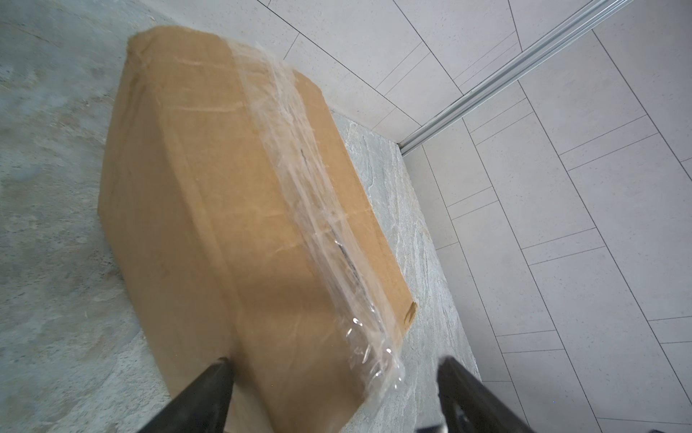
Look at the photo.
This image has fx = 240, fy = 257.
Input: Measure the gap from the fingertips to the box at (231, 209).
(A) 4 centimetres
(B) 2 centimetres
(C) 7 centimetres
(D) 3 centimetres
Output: (C)
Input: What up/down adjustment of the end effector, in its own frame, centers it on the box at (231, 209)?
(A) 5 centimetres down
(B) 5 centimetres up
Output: (B)
